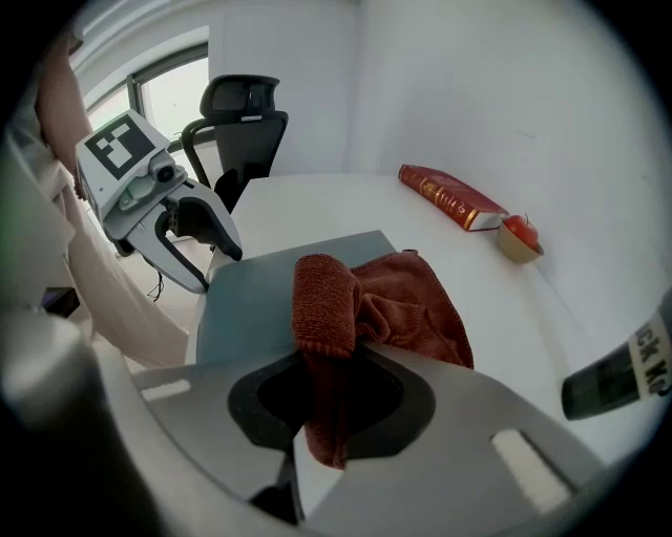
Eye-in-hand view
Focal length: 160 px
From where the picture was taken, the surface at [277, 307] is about 140 mm away.
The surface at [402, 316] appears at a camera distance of 119 mm.
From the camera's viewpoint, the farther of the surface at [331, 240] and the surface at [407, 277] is the surface at [331, 240].
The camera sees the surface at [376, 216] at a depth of 274 mm.
